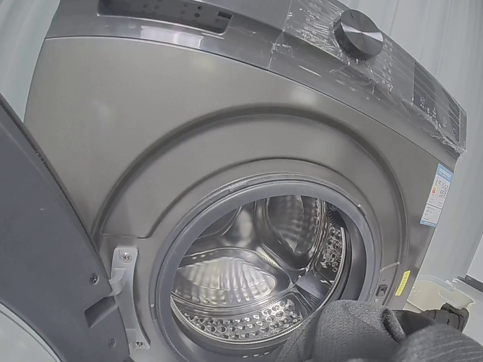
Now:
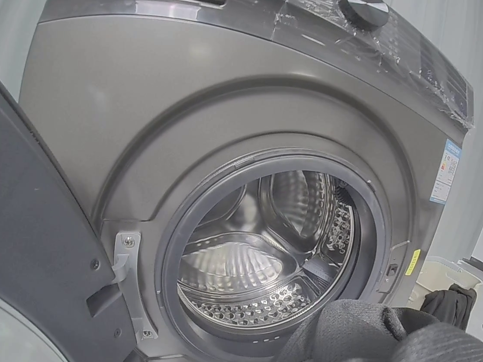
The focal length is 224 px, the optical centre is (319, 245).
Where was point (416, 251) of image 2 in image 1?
[406, 272]
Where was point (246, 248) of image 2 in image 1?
[241, 263]
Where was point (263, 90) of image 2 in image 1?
[260, 117]
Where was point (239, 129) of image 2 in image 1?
[236, 155]
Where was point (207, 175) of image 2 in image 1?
[203, 197]
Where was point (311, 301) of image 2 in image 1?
[303, 317]
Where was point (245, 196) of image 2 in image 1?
[241, 213]
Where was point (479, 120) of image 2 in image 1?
[473, 142]
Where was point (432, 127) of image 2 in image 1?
[423, 152]
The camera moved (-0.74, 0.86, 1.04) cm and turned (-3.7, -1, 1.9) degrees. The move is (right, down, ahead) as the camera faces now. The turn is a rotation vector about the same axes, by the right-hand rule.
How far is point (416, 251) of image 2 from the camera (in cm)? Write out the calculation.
Same point in image 1: (406, 272)
Lens distortion: too large to triangulate
Estimated depth: about 40.8 cm
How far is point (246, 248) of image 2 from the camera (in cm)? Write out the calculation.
Same point in image 1: (241, 263)
Lens distortion: small
Without the rotation = (241, 263) rotated by (3.7, 1, -1.9) degrees = (246, 251)
Disparity in y = 251 - 248 = 3 px, too small to triangulate
Estimated depth: about 55.8 cm
